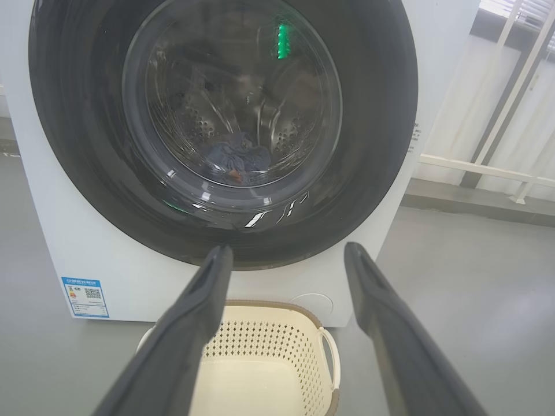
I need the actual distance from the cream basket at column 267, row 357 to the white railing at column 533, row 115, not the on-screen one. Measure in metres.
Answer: 1.722
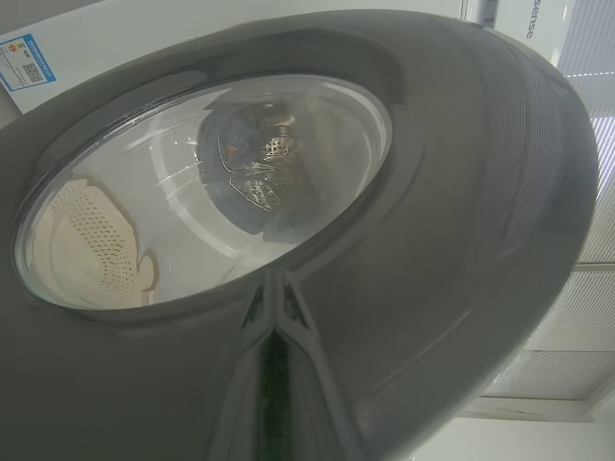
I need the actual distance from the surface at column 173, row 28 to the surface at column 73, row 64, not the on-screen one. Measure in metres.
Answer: 0.186
